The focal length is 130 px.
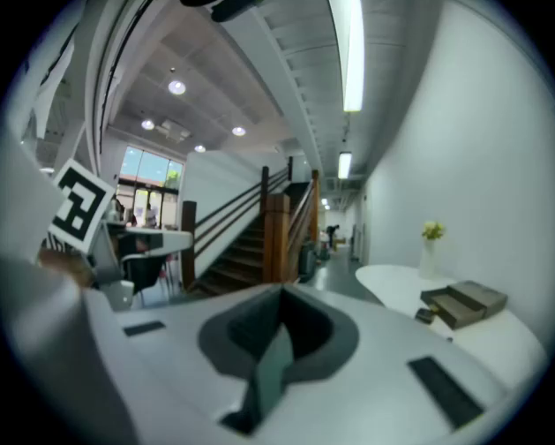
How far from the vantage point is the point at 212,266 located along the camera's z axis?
2018 millimetres

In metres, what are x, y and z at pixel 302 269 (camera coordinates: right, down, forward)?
(0.437, 0.845, 2.274)

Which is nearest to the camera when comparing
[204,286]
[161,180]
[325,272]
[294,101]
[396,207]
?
[294,101]

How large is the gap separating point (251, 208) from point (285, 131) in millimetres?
2291

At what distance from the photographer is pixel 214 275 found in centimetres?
185.1

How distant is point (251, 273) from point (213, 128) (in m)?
3.84

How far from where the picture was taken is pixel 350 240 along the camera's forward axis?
386.4 centimetres

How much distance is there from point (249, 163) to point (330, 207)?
12.207 ft

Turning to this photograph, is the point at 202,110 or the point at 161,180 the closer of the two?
the point at 202,110

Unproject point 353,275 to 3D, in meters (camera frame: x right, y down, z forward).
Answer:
(1.517, 1.086, 2.348)

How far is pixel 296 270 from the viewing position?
199.1 cm

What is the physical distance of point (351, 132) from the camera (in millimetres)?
1827

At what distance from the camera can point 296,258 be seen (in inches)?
76.97

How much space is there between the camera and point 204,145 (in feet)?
12.45

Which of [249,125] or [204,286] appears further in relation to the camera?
[249,125]

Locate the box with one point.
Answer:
(464, 301)

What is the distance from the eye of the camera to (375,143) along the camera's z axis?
1.98 metres

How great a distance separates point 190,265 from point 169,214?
3.77 metres
